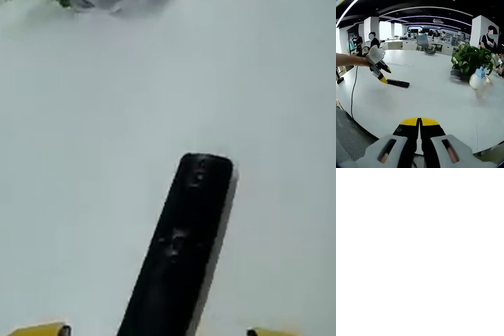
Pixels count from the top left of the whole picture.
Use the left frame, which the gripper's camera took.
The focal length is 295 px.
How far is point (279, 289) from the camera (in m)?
0.156
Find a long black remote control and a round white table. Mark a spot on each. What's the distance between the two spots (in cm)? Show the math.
Long black remote control: at (171, 268), depth ≈ 17.1 cm
Round white table: at (328, 131), depth ≈ 19.9 cm
Offset in the image plane ≈ 15.2 cm
Depth offset = 19.9 - 17.1 = 2.8 cm
Straight-line distance = √(offset in the image plane² + depth offset²) = √(15.2² + 2.8²) = 15.5 cm
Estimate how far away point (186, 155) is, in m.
0.209
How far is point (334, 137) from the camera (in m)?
0.195
